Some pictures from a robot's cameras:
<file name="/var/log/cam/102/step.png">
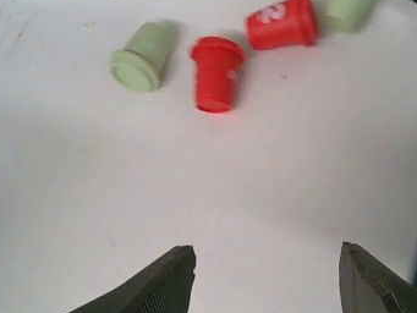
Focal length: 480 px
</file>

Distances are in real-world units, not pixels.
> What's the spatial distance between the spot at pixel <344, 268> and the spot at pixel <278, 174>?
The Euclidean distance from the spot at pixel <344, 268> to the spot at pixel <278, 174> measures 16.9 centimetres.
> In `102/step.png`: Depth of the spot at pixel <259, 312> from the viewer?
In camera coordinates, the spot at pixel <259, 312> has a depth of 26.6 centimetres.
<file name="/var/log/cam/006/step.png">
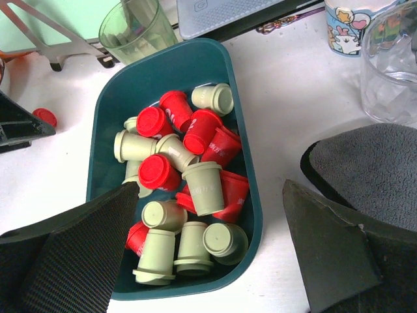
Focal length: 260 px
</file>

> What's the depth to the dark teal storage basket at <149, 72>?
The z-distance from the camera to the dark teal storage basket at <149, 72> is 30.3 centimetres.
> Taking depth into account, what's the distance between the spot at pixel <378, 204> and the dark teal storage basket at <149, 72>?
distance from the spot at pixel <378, 204> to the dark teal storage basket at <149, 72> is roughly 26.4 centimetres
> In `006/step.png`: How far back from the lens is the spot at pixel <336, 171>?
Relative to the camera, the spot at pixel <336, 171> sits at a depth of 19.6 centimetres.
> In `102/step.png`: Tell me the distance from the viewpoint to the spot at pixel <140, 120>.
In camera coordinates, the spot at pixel <140, 120> has a depth of 34.9 centimetres.
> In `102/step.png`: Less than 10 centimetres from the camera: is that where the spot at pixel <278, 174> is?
No
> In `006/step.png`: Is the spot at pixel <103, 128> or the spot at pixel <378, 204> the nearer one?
Of the spot at pixel <103, 128> and the spot at pixel <378, 204>, the camera is closer to the spot at pixel <378, 204>.
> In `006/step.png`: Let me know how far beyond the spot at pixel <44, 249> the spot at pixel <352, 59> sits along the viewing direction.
Along the optical axis, the spot at pixel <352, 59> lies beyond the spot at pixel <44, 249> by 19.9 centimetres.
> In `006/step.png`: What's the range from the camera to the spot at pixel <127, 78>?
The camera is separated from the spot at pixel <127, 78> by 30.4 centimetres.
